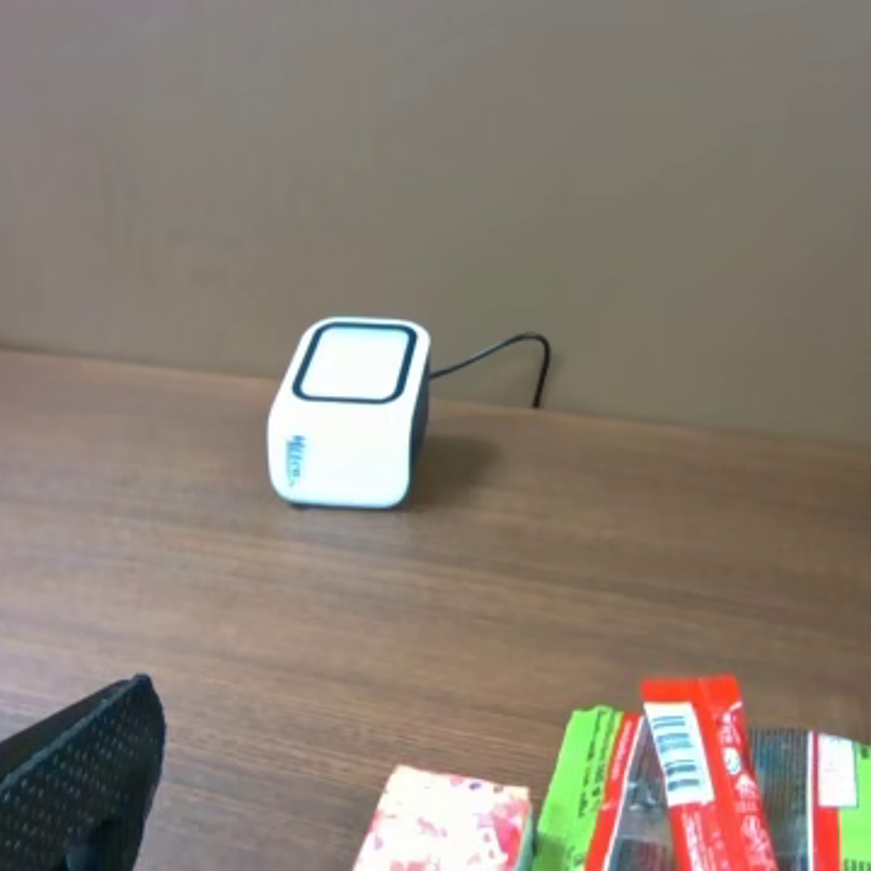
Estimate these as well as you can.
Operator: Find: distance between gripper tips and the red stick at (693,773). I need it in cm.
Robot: 17.1 centimetres
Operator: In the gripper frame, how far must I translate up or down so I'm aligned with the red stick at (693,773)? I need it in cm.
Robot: down 12.6 centimetres
